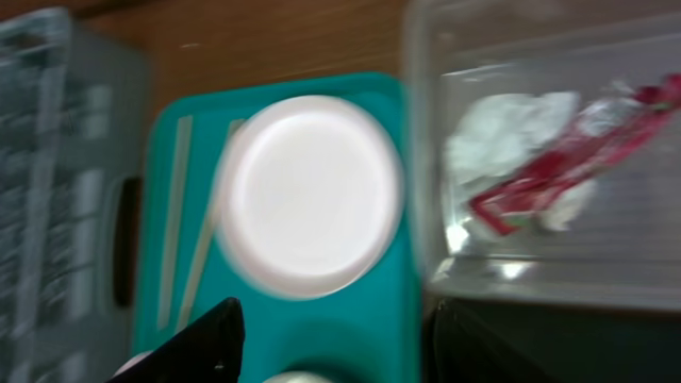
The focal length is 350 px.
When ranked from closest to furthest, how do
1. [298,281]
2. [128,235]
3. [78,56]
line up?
[298,281]
[78,56]
[128,235]

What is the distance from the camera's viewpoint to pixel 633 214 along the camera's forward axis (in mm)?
246

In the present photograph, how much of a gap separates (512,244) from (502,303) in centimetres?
4.7

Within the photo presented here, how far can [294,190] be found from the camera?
33.9 centimetres

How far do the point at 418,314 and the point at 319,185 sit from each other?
14.3cm

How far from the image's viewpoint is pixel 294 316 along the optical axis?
329mm

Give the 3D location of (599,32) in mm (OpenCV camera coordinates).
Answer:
(198, -119, 258)

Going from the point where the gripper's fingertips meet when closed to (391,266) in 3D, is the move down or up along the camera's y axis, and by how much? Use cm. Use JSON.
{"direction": "down", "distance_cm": 3.2}

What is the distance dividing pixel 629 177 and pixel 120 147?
49.2 centimetres

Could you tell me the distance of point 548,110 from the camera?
26.6 centimetres

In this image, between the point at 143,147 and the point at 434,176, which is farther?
the point at 143,147

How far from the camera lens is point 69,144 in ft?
1.16

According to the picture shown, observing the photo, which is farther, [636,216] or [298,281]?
[298,281]

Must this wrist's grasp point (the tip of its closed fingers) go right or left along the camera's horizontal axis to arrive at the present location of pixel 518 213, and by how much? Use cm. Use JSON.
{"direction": "right", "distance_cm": 12.7}

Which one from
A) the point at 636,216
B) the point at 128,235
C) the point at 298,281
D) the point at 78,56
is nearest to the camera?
the point at 636,216

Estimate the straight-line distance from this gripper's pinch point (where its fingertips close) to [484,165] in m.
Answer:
0.21

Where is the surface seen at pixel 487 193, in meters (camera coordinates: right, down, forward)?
(0.111, 0.002, 0.255)

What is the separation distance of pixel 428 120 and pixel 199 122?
25.8 centimetres

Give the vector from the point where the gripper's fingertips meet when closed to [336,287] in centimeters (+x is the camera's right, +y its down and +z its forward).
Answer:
(0.0, 5.0, 20.4)

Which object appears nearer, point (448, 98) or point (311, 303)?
point (448, 98)

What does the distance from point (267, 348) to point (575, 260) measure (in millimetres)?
277

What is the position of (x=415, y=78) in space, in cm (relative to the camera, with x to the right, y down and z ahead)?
(7.0, -10.0, 30.9)

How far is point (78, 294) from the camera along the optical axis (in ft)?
1.16

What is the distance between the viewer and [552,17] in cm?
25.5

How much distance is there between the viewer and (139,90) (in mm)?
428

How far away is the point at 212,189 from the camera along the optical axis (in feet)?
1.25

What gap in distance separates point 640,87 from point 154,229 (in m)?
0.47
